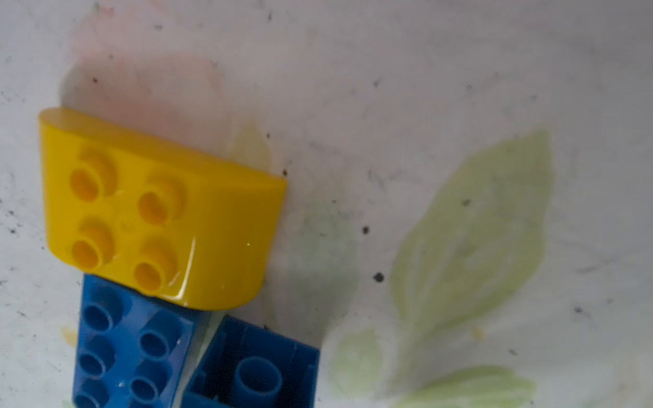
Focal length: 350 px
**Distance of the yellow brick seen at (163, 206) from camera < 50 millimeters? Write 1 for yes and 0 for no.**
0

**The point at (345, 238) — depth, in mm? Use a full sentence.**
Along the camera's viewing axis, the point at (345, 238) is 97 millimeters out.

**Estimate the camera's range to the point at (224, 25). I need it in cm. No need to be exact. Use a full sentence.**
The camera is separated from the point at (224, 25) by 8 centimeters.

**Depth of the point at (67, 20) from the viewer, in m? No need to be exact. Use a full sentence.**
The point at (67, 20) lies at roughly 0.08 meters from the camera.

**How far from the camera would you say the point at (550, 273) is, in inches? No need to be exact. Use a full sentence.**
The z-distance from the camera to the point at (550, 273) is 4 inches.

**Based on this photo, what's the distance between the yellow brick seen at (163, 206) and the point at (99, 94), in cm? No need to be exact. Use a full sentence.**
From the yellow brick seen at (163, 206) to the point at (99, 94) it is 4 centimeters.

